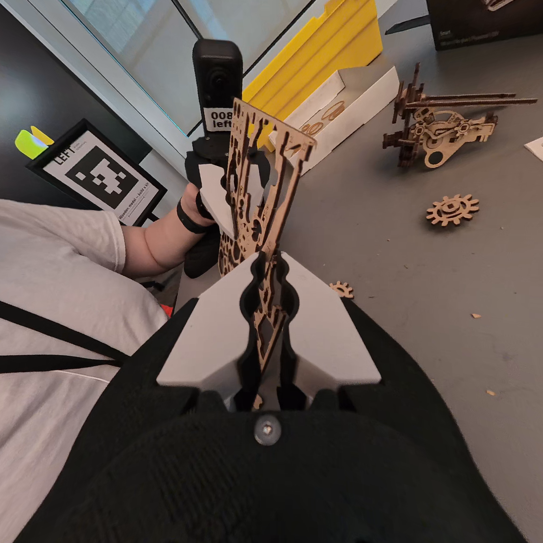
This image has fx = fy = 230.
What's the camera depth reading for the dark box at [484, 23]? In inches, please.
roughly 9.4 inches

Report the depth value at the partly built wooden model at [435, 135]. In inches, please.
roughly 7.4 inches

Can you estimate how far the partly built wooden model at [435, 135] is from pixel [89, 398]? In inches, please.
roughly 16.7 inches

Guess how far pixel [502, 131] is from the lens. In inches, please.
roughly 7.1 inches

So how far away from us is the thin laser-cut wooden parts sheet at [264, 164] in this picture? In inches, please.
roughly 10.0 inches

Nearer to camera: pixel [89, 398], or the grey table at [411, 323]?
the grey table at [411, 323]

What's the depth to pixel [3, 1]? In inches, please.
roughly 66.7 inches

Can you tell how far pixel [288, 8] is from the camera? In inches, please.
roughly 81.9 inches

